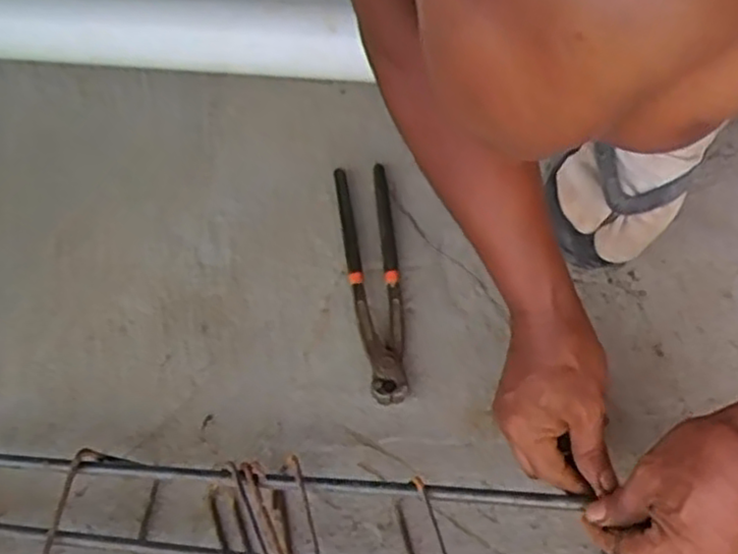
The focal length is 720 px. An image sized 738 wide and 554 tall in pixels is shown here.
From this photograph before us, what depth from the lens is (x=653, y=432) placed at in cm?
54.6

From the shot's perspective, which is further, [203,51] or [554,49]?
[203,51]

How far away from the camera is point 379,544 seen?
52.6cm

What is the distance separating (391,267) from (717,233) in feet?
0.927

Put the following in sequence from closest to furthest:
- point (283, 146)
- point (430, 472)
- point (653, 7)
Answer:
point (653, 7), point (430, 472), point (283, 146)

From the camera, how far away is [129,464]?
521mm

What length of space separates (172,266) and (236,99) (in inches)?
7.44

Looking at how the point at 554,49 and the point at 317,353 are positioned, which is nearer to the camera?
the point at 554,49

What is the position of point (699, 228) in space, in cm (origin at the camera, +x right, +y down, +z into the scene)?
(28.8, -4.2, 62.5)

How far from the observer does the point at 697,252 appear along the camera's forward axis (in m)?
0.614

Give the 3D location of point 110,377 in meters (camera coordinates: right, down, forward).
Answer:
(-0.219, 0.085, 0.613)

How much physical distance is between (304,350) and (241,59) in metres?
0.296

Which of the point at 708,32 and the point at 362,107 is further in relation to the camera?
the point at 362,107

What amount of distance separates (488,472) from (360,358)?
135 mm

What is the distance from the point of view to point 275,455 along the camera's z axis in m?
0.565

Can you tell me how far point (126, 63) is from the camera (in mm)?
772

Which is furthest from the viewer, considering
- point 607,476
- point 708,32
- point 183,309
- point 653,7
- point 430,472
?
point 183,309

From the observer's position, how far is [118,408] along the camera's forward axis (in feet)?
1.973

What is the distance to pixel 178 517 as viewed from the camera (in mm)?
546

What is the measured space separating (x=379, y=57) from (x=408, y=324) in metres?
0.254

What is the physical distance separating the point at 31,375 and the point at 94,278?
9.6 centimetres

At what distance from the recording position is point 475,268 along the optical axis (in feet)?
2.029

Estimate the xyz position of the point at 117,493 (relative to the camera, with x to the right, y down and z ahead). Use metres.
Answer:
(-0.193, 0.166, 0.556)
